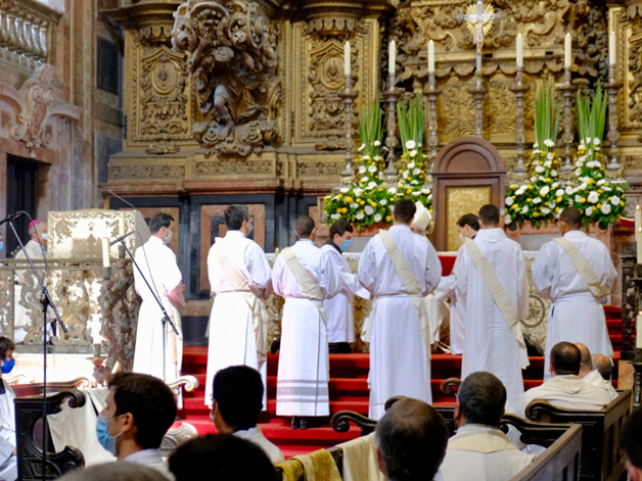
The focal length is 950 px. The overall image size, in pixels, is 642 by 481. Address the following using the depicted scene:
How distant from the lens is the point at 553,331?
788 cm

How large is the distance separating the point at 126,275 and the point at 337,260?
1913mm

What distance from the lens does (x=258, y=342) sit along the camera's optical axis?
8470 millimetres

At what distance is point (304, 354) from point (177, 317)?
134 centimetres

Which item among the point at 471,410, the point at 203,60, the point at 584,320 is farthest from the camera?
the point at 203,60

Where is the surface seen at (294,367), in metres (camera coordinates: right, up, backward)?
(-0.22, -1.08, -8.16)

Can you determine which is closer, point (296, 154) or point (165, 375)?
point (165, 375)

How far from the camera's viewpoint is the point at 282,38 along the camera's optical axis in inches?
511

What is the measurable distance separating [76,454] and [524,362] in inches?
159

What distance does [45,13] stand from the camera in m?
12.3

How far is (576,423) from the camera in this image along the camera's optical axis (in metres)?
4.75

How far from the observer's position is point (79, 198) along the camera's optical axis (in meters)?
12.7

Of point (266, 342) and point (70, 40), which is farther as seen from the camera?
point (70, 40)

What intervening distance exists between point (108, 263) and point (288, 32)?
5777 millimetres

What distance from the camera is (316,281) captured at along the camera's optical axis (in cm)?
830

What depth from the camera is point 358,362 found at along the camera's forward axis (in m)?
9.12

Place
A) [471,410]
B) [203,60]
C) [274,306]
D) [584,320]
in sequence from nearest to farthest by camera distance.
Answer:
[471,410] < [584,320] < [274,306] < [203,60]

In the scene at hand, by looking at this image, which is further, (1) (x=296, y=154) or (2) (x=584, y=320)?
(1) (x=296, y=154)

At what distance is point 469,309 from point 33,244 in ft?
17.5

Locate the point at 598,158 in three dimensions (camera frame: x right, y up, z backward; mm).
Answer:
(3345, 986, -11462)

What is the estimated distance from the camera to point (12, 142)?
1147 centimetres

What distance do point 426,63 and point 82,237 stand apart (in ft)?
18.3

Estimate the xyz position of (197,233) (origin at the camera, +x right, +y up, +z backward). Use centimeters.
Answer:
(-163, 9, -1268)
